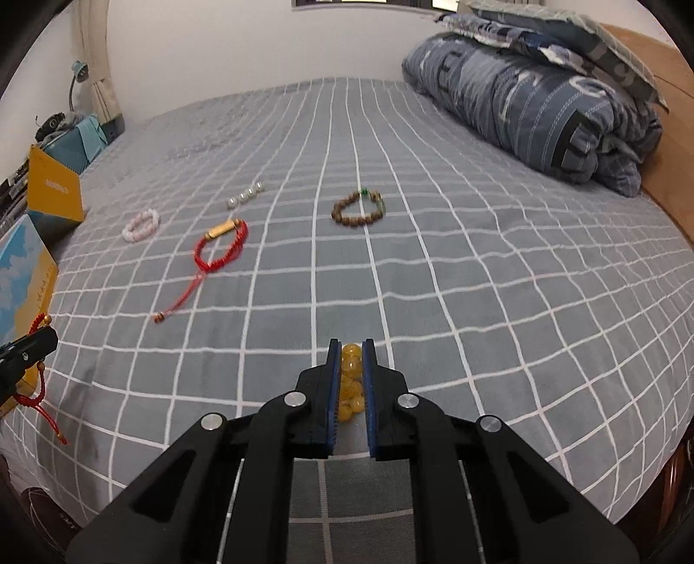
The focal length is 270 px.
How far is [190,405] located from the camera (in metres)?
0.134

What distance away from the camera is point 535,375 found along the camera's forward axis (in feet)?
0.483

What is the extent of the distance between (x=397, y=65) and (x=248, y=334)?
3.964ft

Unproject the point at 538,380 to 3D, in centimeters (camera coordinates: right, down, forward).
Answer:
(12.8, 6.8, 14.4)

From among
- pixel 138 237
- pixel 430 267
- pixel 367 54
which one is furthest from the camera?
pixel 367 54

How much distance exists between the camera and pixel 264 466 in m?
0.046

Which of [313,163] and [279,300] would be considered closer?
[279,300]

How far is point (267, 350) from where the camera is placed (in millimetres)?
168

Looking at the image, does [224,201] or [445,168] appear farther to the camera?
[445,168]

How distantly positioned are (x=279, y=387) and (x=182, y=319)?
3.93 inches

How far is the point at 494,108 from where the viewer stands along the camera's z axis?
44.6 cm

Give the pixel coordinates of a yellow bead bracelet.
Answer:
[351,382]

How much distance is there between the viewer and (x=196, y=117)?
0.744m

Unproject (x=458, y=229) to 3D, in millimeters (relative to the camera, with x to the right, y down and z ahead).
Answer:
(105, -53, 252)

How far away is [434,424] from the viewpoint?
61 mm

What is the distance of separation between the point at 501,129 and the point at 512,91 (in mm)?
104

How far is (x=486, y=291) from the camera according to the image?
0.651ft

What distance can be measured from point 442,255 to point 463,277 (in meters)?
0.030
